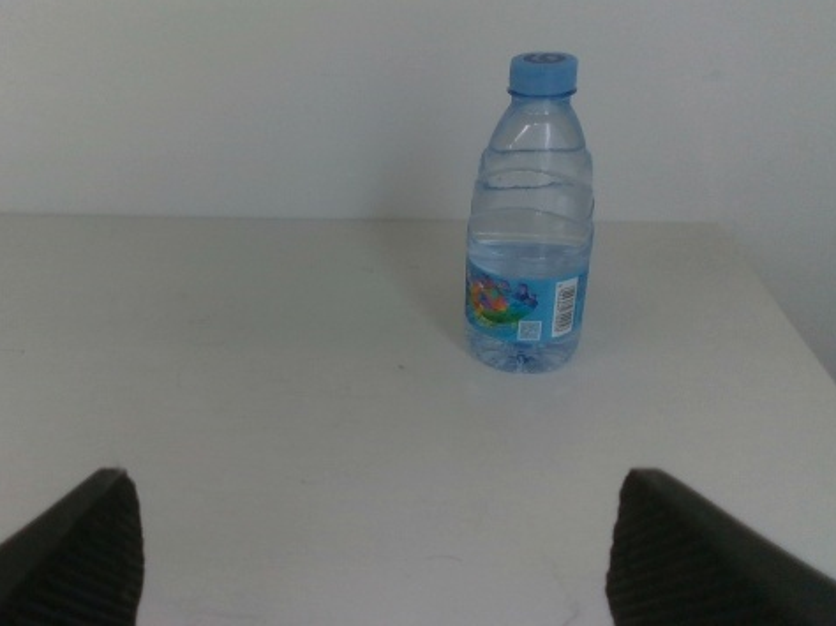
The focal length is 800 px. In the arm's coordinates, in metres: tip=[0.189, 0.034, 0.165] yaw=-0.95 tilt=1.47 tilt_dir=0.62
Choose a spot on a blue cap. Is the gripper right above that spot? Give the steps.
Blue cap: at (542, 71)
Going straight down, the gripper lands: below the picture
Error right in the picture: about 0.090 m
Error up in the picture: about 0.292 m
Picture right, in the arm's axes = (cos(yaw), sin(yaw)) = (cos(-0.95), sin(-0.95)) = (0.582, -0.813)
Picture up, in the arm's axes = (-sin(yaw), cos(yaw)) = (0.813, 0.582)
Move = error right * picture right + error up * picture up = 0.090 * (0.582, -0.813) + 0.292 * (0.813, 0.582) = (0.290, 0.097) m
Target = tip + move = (0.189, 0.034) + (0.290, 0.097) = (0.479, 0.131) m
Length of the move = sqrt(0.290^2 + 0.097^2) = 0.306 m
Lined up (within 0.02 m)? 0.306 >= 0.02, so no
